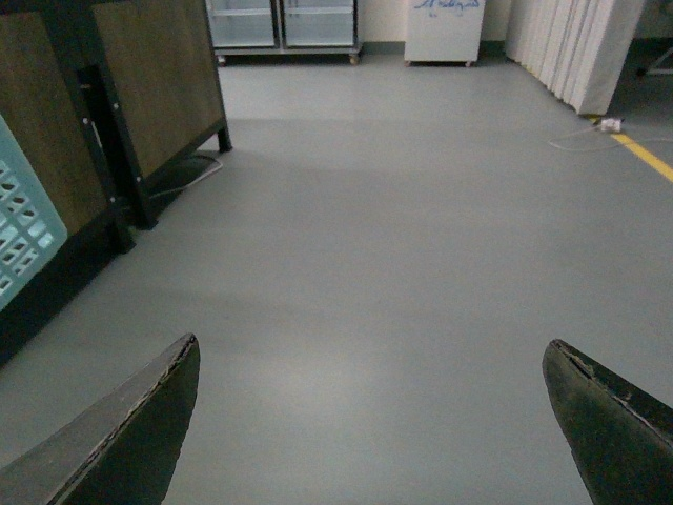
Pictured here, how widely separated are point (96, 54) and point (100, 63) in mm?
21

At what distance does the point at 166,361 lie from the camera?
84mm

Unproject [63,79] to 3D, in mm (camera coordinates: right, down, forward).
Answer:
(-606, -395, 920)

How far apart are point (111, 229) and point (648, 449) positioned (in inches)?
48.69

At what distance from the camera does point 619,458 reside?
0.076 meters

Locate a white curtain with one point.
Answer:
(573, 47)

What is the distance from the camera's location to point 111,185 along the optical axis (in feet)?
3.566

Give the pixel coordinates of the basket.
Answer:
(21,225)

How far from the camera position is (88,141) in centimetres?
100.0

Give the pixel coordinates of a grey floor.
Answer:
(400, 242)

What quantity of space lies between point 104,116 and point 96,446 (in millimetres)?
1194

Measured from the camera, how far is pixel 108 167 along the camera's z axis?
1110mm

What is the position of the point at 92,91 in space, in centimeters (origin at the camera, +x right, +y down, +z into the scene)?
(-60.1, -40.9, 101.8)

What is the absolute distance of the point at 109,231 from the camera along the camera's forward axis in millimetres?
1116

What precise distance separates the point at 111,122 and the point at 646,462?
48.49 inches

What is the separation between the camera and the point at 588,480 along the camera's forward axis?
84 mm

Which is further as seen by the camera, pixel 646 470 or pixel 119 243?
pixel 119 243

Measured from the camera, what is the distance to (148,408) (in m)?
0.075
